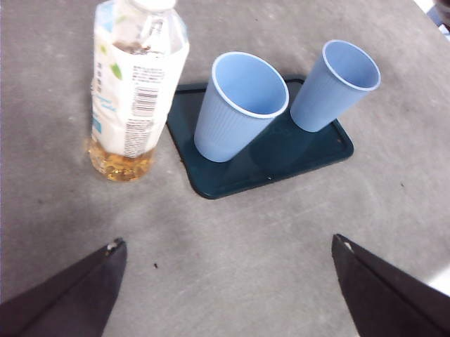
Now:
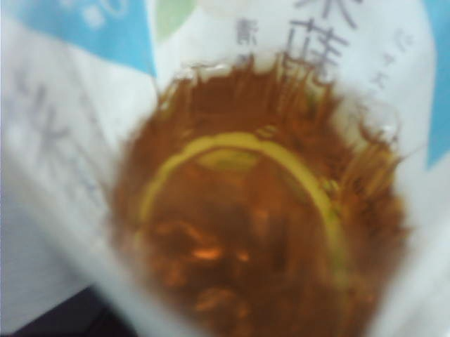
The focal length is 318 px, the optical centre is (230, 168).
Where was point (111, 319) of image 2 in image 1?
on the gripper
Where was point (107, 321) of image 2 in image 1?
on the gripper
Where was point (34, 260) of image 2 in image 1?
out of view
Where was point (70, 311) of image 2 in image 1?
on the gripper
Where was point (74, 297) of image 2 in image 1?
on the gripper
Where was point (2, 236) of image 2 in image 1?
out of view
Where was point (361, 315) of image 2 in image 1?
on the gripper
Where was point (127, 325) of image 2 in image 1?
on the gripper
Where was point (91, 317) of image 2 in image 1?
on the gripper
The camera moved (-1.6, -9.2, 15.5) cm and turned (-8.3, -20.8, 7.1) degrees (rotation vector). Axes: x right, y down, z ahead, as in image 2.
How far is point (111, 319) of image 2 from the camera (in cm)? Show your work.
Same point in image 1: it moves with the camera, so can't triangulate
Depth by eye ~ 7.8 cm
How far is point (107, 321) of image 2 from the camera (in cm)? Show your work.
Same point in image 1: it moves with the camera, so can't triangulate
Depth by eye ~ 7.5 cm
